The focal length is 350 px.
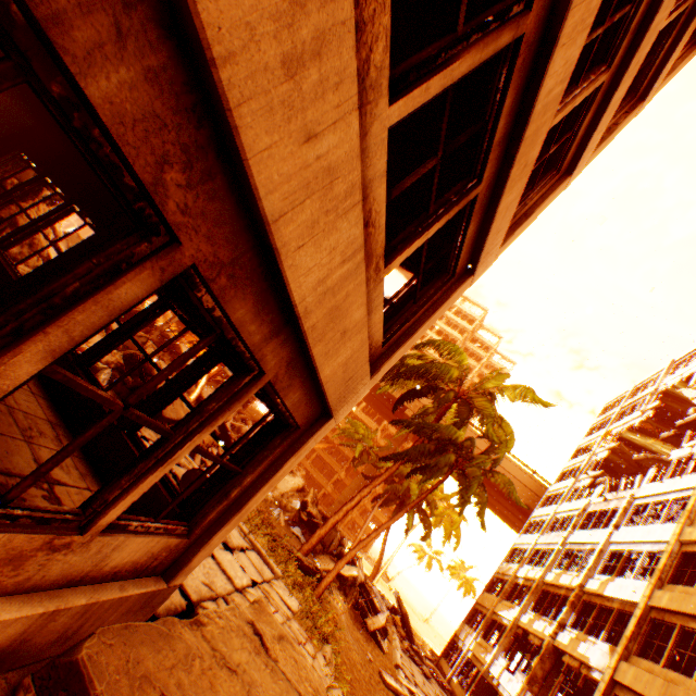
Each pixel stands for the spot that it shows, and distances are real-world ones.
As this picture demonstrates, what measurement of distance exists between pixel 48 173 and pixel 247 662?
9542mm

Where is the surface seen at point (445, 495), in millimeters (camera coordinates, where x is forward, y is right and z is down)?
(41125, 11502, 17414)

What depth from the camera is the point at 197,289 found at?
187 centimetres

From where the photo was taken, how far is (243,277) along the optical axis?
198 cm

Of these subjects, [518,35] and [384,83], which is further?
[518,35]

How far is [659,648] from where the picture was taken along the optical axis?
16.5 metres

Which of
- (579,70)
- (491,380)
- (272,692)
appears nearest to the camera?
(272,692)

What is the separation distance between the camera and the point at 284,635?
454 centimetres

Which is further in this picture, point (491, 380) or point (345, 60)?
point (491, 380)

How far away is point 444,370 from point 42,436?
511 inches

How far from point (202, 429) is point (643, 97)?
10119 millimetres

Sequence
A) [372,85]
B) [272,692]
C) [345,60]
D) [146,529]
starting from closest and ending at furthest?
1. [345,60]
2. [372,85]
3. [146,529]
4. [272,692]

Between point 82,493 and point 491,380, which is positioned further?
point 491,380

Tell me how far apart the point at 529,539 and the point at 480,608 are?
267 inches

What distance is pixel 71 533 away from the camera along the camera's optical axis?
2.20 metres

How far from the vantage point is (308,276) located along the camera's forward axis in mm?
2207

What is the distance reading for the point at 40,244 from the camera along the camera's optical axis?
10.2 meters

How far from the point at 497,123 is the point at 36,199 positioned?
12.6 metres

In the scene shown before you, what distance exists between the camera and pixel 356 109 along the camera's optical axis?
169 cm

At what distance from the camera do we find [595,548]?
19.0 meters

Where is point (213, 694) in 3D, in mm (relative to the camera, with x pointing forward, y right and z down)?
(2730, -1054, 2718)

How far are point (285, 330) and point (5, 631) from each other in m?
2.47

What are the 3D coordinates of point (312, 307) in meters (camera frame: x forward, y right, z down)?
(2.46, -0.25, -0.29)
